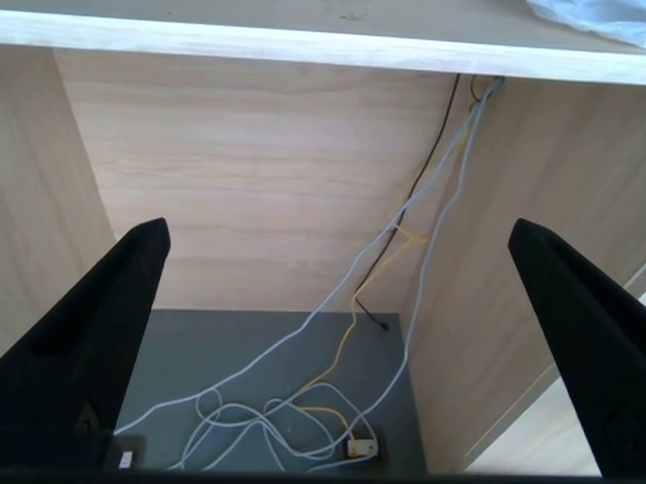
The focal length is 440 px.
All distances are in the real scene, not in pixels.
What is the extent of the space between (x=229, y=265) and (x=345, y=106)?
1.622ft

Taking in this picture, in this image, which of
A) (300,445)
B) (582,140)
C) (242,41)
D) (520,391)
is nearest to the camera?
(242,41)

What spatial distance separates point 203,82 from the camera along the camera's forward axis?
0.779 meters

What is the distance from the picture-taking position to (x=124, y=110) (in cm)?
80.0

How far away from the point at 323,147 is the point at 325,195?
122 millimetres

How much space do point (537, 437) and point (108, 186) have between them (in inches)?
36.28

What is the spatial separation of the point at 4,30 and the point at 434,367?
96.6 centimetres

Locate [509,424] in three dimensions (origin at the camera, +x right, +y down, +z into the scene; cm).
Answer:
(29.8, 29.1, 71.4)

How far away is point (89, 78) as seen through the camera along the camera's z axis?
0.756m

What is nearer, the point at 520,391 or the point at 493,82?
the point at 520,391

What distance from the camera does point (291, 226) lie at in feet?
3.375

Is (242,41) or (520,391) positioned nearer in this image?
(242,41)

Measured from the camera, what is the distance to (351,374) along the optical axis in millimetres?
1146

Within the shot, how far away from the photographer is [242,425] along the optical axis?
3.442ft

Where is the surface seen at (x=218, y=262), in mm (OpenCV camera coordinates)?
(-253, 53, 1097)

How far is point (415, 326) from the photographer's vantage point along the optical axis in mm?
1134

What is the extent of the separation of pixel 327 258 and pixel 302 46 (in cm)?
87.7

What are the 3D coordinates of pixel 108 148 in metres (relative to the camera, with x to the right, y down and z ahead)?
(-0.408, -0.178, 0.850)

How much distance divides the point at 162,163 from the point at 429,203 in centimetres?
56.8

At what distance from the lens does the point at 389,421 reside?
1085 mm

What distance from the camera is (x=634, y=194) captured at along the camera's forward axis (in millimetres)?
496

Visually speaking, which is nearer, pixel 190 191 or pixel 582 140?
pixel 582 140

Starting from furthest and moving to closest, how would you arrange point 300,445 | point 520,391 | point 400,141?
point 300,445, point 400,141, point 520,391
